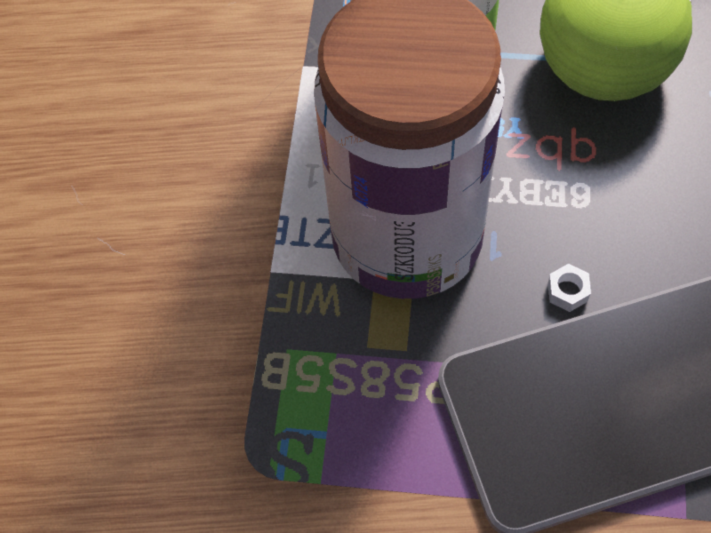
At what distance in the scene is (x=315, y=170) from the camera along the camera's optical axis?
485mm

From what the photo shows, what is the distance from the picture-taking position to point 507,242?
1.524 ft

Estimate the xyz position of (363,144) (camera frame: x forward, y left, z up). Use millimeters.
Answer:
(356, -3, 41)

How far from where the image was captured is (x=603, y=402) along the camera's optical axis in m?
0.421

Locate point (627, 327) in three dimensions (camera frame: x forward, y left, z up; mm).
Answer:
(435, -112, -25)

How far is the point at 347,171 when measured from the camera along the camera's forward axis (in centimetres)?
37.3

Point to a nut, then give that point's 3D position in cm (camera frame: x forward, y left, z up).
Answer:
[570,276], at (45.1, -9.1, -0.4)

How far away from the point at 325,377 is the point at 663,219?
0.164 m

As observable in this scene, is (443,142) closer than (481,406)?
Yes

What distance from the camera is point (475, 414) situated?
421mm

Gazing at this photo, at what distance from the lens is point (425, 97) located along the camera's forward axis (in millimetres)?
343

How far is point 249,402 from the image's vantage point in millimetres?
436

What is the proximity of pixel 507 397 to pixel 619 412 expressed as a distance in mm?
44

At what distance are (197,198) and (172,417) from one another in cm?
10.4

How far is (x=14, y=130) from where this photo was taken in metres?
0.502

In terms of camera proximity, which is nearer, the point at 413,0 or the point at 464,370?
the point at 413,0

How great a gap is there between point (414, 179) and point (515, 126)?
0.474 ft

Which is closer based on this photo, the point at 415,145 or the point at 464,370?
the point at 415,145
